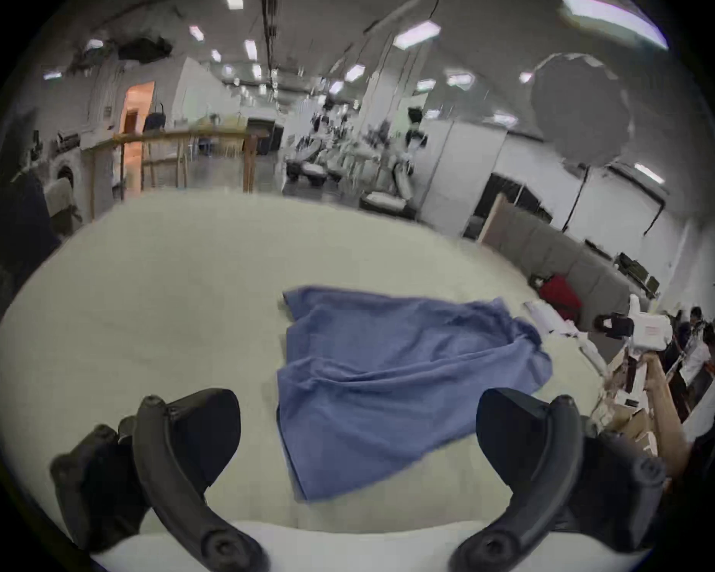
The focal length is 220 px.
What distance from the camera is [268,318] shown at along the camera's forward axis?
30.8 cm

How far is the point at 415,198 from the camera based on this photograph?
3.52m

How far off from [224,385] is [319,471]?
0.454 feet

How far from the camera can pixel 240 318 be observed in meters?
0.29

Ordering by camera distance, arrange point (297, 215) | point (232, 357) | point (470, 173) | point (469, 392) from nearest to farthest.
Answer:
1. point (232, 357)
2. point (469, 392)
3. point (297, 215)
4. point (470, 173)

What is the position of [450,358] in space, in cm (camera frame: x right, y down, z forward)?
(15.2, 11.9, 32.3)

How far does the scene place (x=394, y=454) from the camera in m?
0.19

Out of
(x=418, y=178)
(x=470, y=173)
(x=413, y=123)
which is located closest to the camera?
(x=413, y=123)

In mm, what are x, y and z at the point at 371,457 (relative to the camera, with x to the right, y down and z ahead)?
(14, 179, 180)

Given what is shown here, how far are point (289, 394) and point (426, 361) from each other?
0.21m

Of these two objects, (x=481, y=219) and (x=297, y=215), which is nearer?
(x=297, y=215)

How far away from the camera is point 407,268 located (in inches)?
24.13

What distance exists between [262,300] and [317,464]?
25.8 centimetres

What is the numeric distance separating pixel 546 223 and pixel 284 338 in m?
1.38

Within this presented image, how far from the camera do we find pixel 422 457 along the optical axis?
190mm

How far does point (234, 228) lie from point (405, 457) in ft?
2.02

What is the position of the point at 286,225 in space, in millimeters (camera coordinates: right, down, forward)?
(-217, -184, 623)

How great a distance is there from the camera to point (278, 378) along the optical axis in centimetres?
22.6

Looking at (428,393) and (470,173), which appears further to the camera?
(470,173)

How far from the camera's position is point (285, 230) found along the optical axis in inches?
23.27

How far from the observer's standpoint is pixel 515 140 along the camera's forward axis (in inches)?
193.62

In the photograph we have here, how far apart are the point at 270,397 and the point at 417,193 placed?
3.85 metres

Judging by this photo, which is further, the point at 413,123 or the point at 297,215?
the point at 413,123
